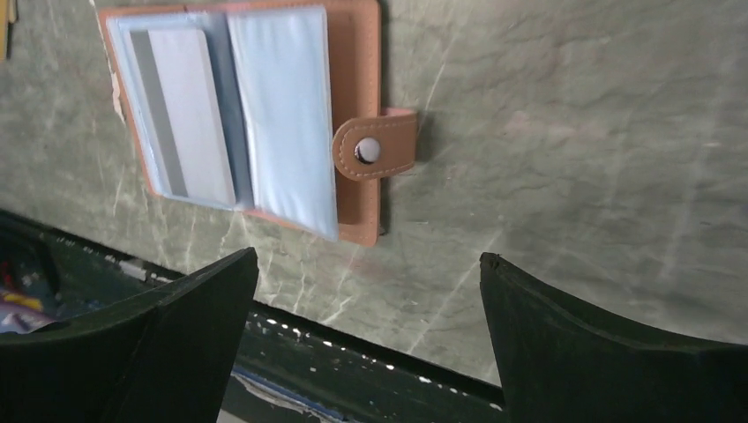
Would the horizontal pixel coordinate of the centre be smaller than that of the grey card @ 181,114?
no
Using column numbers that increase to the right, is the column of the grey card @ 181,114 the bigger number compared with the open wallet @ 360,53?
no
